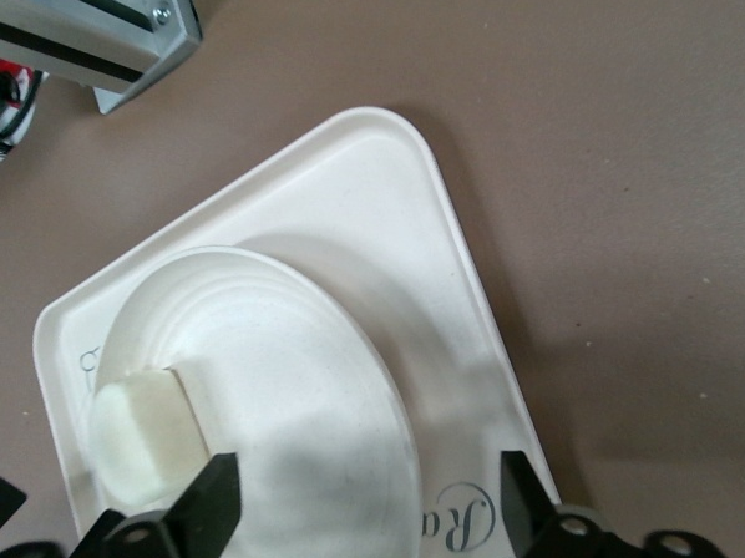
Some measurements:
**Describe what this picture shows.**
A pale, rounded item sits on a white plate on a white tray with dark lettering, on a brown surface, with black gripper fingers at the bottom edge and a metal frame at the top left.

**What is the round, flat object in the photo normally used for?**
It is normally used for holding or serving food.

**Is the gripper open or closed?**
The gripper is open, with its black fingers spread well apart.

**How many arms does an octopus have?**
Eight arms

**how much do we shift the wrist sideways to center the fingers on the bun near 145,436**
10.9 cm to the left

